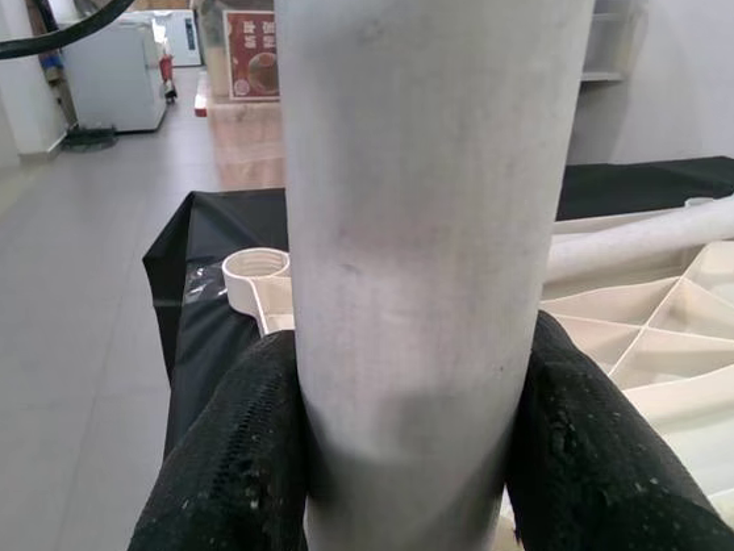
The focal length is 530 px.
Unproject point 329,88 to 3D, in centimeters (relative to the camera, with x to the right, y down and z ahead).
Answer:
(-0.4, -2.0, 5.6)

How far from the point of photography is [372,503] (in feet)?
0.235

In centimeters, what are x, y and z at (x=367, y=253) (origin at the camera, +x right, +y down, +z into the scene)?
(0.0, -0.2, 5.8)

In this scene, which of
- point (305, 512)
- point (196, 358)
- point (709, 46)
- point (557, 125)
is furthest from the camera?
point (709, 46)

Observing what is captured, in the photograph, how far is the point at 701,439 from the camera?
11.14 inches

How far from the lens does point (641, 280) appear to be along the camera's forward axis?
0.423 meters

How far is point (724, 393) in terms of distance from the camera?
0.308 meters

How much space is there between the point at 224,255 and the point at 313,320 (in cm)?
45.4

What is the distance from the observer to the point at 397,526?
7.2 cm

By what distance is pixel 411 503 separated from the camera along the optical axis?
7.0 centimetres

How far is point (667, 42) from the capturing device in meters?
0.870

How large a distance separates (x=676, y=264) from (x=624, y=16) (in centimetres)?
70.8

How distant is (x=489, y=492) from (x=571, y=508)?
0.049 ft

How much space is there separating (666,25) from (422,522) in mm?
1023

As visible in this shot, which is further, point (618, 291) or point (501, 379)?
point (618, 291)

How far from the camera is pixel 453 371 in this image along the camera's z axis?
0.202 ft

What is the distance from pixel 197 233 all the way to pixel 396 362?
1.710 ft

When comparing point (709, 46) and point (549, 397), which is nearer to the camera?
point (549, 397)

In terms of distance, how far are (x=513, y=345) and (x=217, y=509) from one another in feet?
0.126

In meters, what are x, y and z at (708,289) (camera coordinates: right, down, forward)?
(0.255, 0.011, 0.402)

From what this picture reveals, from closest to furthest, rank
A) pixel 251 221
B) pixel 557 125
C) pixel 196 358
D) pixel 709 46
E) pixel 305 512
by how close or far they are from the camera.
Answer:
pixel 557 125 → pixel 305 512 → pixel 196 358 → pixel 251 221 → pixel 709 46

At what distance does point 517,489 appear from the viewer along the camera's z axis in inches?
2.94
